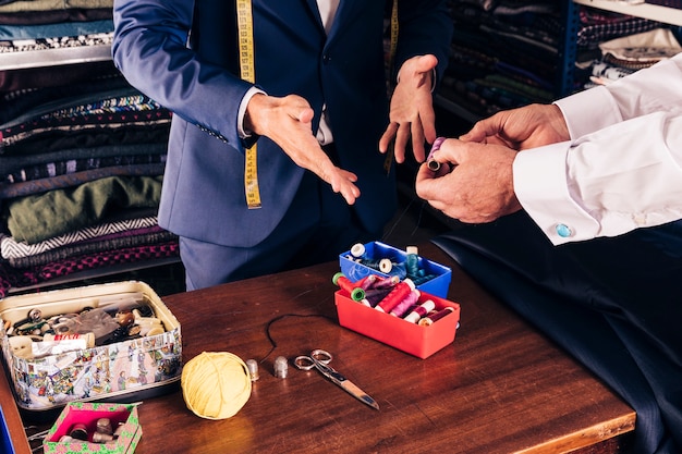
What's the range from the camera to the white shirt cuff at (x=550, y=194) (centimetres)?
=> Approximately 147.3 cm.
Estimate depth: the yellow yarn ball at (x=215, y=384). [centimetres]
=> Approximately 139.9 cm.
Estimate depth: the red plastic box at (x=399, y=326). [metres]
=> Approximately 1.518 m.
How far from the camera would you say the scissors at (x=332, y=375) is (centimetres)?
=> Approximately 148.1 cm.
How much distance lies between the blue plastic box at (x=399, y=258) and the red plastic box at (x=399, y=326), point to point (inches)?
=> Approximately 7.2 in.
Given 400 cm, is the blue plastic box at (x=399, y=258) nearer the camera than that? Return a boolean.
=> True
